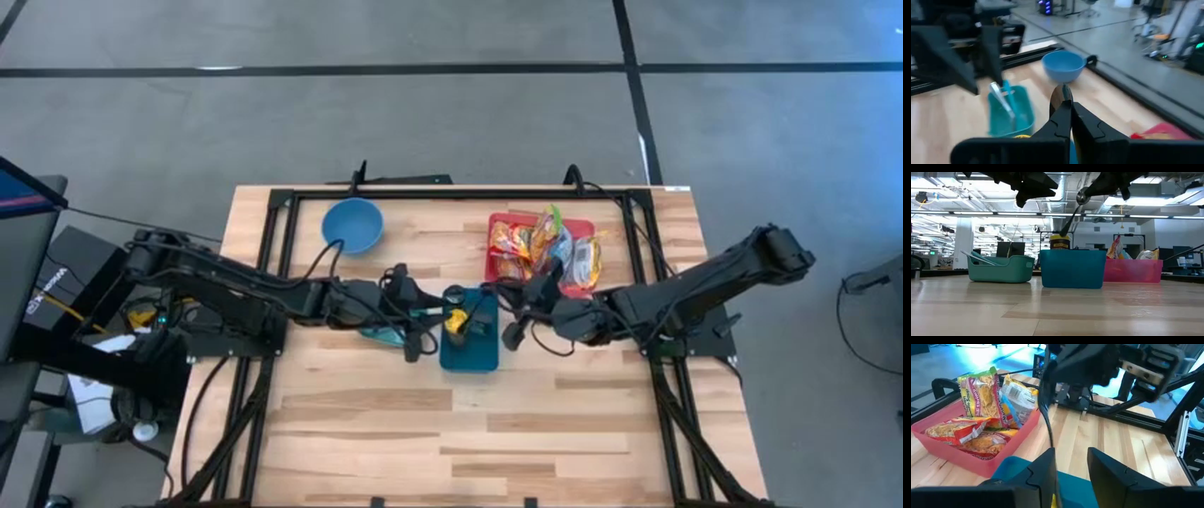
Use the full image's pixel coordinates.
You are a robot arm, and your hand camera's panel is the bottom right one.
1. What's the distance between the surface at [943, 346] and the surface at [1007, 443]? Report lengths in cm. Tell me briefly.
As the crow flies, the surface at [943, 346] to the surface at [1007, 443] is 410.9 centimeters.
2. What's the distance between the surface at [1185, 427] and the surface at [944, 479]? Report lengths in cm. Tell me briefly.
As the crow flies, the surface at [1185, 427] to the surface at [944, 479] is 66.7 centimeters.
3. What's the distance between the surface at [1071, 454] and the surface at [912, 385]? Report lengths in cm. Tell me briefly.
As the crow flies, the surface at [1071, 454] to the surface at [912, 385] is 253.4 centimeters.
